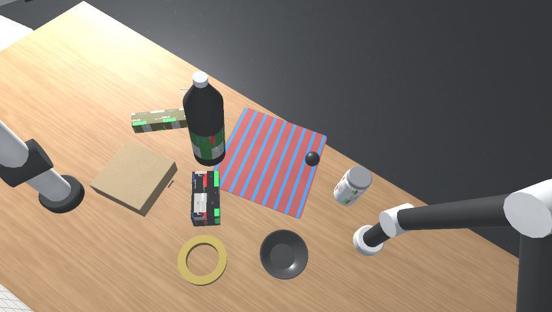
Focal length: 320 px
The bottle @ (x=205, y=120) has a depth from the camera of seventy centimetres.
Ranking the ball @ (x=312, y=158) and the box @ (x=206, y=198) by depth, the farther comes out as the ball.
The depth of point (x=230, y=97) minus the depth of point (x=532, y=229) comes out to sixty-four centimetres.
The distance from the camera to point (x=145, y=194) is seventy-eight centimetres.
The distance from the ball @ (x=312, y=158) to the bottle @ (x=205, y=120) is thirty-three centimetres.
